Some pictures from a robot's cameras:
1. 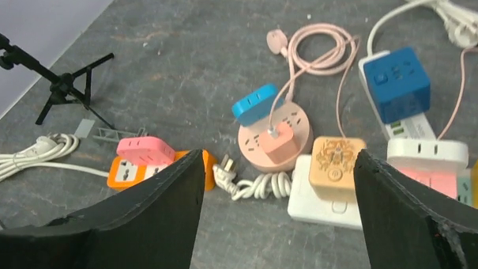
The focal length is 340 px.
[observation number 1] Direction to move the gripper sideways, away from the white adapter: left.
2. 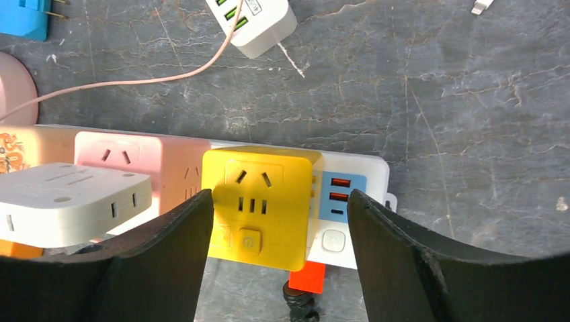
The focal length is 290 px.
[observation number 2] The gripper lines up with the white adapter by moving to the left.
